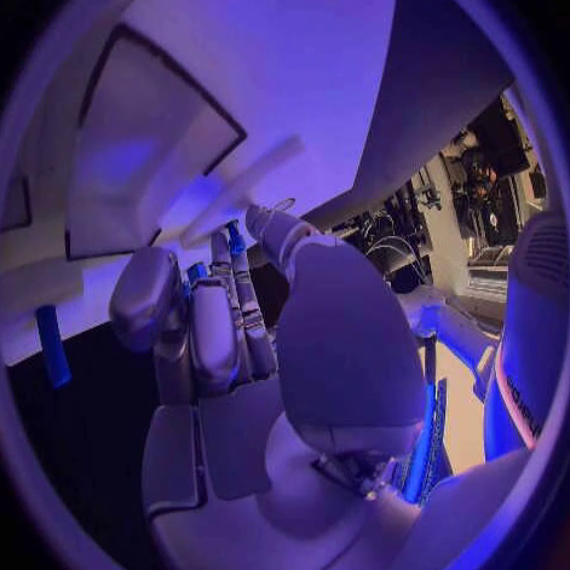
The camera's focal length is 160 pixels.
Query: How much more distant than the small blue peg near (236, 239) is pixel (421, 315) (centimetres)? Format: JSON
Result: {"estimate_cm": 24.8}
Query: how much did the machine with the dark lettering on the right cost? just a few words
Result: can't tell from a photo
Query: Tell me how far into the scene pixel (191, 258) sits, measured from the camera. (Unit: centimetres) Format: JSON
Result: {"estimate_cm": 15.1}
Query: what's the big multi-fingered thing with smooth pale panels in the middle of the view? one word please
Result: hand
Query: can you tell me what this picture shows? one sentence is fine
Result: a fisheye view of a robotic hand under purple-blue light, with its fingers near a pale surface and a cluttered room off to the right.
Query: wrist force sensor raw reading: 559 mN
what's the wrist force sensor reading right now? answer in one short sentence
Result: the wrist force sensor reads 559 mN.
